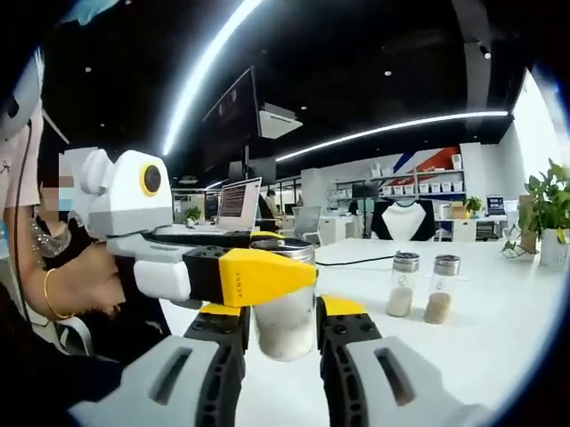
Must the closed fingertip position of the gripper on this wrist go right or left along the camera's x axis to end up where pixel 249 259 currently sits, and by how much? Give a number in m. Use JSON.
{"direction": "left", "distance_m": 0.026}

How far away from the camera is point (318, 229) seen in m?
2.36

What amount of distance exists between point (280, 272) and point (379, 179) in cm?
553.4

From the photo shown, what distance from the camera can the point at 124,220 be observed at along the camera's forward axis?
0.09 m

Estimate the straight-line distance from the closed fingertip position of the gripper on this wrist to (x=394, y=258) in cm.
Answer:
26.2

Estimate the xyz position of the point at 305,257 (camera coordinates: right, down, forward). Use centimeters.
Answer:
(1.2, 2.5, 10.2)

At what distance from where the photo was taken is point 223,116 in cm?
81.8

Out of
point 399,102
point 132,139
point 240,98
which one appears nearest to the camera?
point 240,98

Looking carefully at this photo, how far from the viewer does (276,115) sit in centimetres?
282.2

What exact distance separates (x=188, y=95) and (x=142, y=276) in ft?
9.39

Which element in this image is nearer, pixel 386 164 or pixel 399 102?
pixel 399 102

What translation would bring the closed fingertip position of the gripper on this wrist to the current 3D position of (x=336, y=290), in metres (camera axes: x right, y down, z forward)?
(0.129, 0.149, 0.322)

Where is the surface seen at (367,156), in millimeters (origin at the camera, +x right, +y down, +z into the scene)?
(2528, -1693, 5025)

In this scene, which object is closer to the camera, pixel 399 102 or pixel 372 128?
pixel 399 102

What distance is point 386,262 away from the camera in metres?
0.62

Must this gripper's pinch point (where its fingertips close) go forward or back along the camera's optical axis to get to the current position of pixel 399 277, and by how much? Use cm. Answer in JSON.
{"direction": "forward", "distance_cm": 15.2}

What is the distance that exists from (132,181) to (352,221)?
4.13 metres

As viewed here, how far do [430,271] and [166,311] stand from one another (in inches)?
29.35

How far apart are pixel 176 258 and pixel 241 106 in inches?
30.68

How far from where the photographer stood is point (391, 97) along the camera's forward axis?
7.678ft

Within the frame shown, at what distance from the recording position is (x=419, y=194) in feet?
12.51

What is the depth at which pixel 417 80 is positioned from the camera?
66.90 inches

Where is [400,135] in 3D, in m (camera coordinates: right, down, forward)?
(3.027, -1.987, 3.844)

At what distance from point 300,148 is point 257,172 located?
3.17 meters

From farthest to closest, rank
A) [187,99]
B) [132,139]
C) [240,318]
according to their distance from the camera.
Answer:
1. [132,139]
2. [187,99]
3. [240,318]

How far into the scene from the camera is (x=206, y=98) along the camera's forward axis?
244.4 cm

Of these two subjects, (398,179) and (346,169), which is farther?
(346,169)
